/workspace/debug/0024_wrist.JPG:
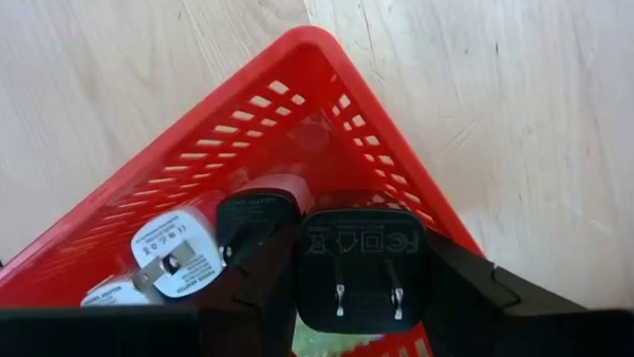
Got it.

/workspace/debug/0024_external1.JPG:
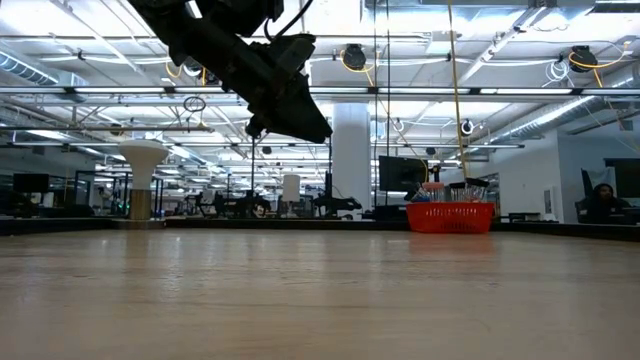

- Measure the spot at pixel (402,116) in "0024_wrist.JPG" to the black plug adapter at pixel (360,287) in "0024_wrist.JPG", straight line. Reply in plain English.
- The distance separating the spot at pixel (402,116) in "0024_wrist.JPG" and the black plug adapter at pixel (360,287) in "0024_wrist.JPG" is roughly 8.4 centimetres.
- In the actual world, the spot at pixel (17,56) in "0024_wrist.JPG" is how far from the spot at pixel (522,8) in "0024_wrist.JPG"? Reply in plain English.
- The spot at pixel (522,8) in "0024_wrist.JPG" lies at a distance from the spot at pixel (17,56) in "0024_wrist.JPG" of about 21.4 centimetres.
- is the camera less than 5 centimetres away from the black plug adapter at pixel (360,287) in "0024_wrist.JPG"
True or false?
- False
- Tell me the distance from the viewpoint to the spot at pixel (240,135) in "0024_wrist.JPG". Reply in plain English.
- The spot at pixel (240,135) in "0024_wrist.JPG" appears at a camera distance of 12.3 centimetres.
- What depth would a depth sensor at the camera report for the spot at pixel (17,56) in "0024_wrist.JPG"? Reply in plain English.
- In camera coordinates, the spot at pixel (17,56) in "0024_wrist.JPG" has a depth of 15.2 centimetres.
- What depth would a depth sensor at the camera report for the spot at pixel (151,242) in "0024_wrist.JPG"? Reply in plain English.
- The estimated depth of the spot at pixel (151,242) in "0024_wrist.JPG" from the camera is 11.1 centimetres.
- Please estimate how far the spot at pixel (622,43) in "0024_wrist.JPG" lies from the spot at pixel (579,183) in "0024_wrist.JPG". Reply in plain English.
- The estimated distance from the spot at pixel (579,183) in "0024_wrist.JPG" to the spot at pixel (622,43) in "0024_wrist.JPG" is 5.6 centimetres.
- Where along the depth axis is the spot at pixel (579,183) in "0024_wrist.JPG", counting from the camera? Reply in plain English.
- The estimated depth of the spot at pixel (579,183) in "0024_wrist.JPG" from the camera is 14.1 centimetres.
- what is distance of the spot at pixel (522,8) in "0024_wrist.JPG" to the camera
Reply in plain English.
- The scene depth at the spot at pixel (522,8) in "0024_wrist.JPG" is 13.1 centimetres.
